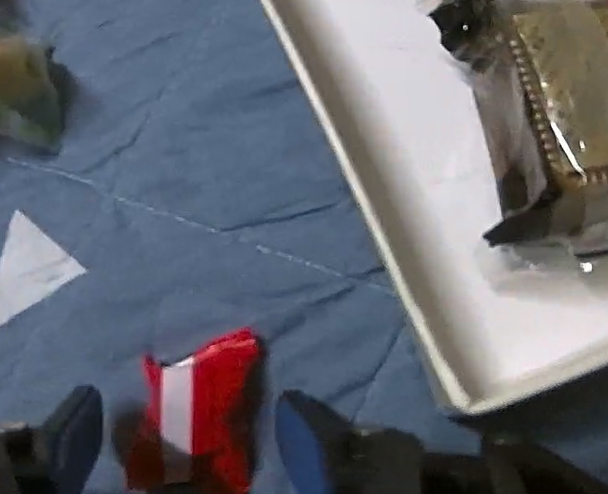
[request] How far back from the lens is point (606, 322)?
[reply] 6.5 in
[request] Find the distance between point (24, 297) and the camera.
[reply] 7.4 in
[request] I'd like the distance from the camera to point (364, 127).
[reply] 7.5 in
[request] Is point (374, 170) at less than 16 in from the camera?
[reply] yes
[request] Depth estimate for point (256, 296), please.
[reply] 7.1 in
[request] what is distance between point (256, 296) and point (606, 322)
[reply] 4.1 in
[request] Point (49, 341) — depth?
[reply] 7.2 in
